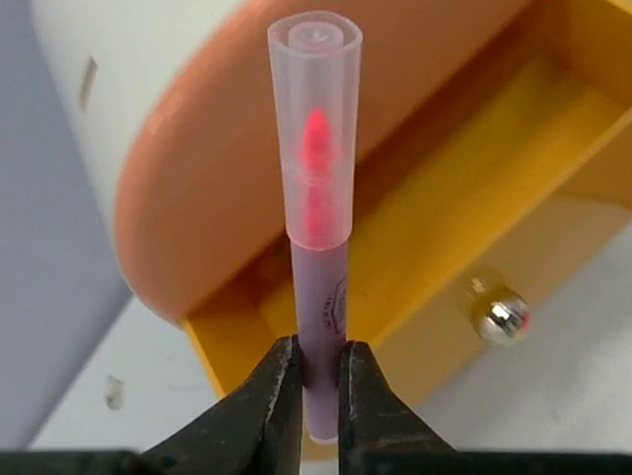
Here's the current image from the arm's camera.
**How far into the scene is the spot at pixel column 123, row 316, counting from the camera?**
I'd estimate 21.6 in.

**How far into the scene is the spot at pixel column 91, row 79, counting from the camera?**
I'd estimate 9.5 in.

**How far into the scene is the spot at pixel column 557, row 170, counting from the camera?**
I'd estimate 10.8 in.

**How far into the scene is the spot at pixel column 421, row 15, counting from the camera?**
I'd estimate 8.2 in.

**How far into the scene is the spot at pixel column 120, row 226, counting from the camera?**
I'd estimate 8.8 in.

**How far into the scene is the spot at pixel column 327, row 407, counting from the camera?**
I'd estimate 5.8 in.

